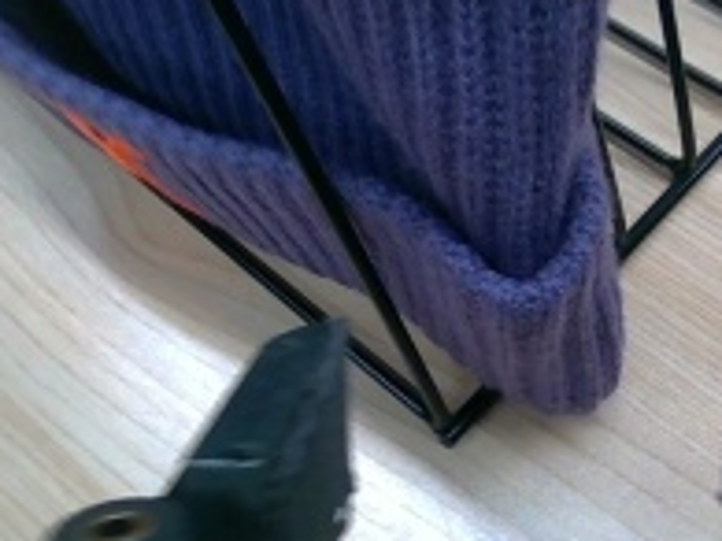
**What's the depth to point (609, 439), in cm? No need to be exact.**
17 cm

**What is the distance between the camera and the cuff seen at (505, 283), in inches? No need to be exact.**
5 in

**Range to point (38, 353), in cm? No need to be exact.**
19 cm

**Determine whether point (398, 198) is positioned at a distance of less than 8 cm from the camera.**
No

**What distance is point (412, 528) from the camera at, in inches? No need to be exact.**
6 in

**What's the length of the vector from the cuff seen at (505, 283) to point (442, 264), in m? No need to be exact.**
0.01 m

